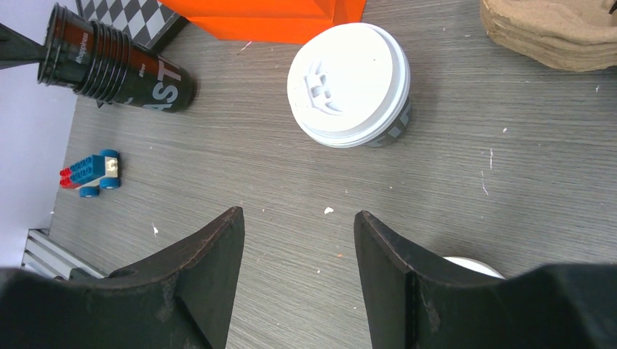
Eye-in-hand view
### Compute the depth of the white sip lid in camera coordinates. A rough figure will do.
22 cm

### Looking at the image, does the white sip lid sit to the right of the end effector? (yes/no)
yes

